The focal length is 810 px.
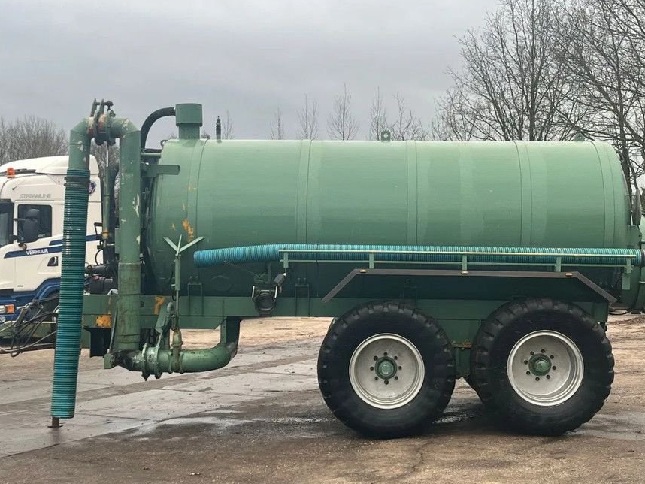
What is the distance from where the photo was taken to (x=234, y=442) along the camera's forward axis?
8.00 m

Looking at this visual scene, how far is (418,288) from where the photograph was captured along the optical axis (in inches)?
330

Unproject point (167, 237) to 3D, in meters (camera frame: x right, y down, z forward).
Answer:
(-1.60, -0.05, 8.35)

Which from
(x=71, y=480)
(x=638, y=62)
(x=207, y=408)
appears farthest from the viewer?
(x=638, y=62)

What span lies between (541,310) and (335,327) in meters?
2.03

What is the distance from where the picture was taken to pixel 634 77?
1280 inches

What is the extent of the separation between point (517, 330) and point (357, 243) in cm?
180

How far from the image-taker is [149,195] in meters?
8.45

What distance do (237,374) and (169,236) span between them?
18.3ft

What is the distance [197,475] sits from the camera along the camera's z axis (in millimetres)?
6635

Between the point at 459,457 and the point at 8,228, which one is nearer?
the point at 459,457

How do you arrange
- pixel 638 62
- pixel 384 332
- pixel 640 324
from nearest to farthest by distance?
pixel 384 332 → pixel 640 324 → pixel 638 62

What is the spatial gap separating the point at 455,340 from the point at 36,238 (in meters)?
10.5

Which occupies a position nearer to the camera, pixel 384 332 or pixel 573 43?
pixel 384 332

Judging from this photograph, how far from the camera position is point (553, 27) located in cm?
3299

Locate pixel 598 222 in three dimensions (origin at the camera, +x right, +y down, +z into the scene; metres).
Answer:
(2.78, -0.19, 8.24)

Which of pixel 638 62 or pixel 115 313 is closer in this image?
pixel 115 313

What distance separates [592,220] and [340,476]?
12.3 feet

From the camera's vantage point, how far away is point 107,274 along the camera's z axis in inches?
356

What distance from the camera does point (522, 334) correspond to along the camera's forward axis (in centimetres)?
804

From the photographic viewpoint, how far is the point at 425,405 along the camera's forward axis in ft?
25.9

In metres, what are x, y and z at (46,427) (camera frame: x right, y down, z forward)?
(-3.04, 2.05, 8.90)

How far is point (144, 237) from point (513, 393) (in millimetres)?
4059
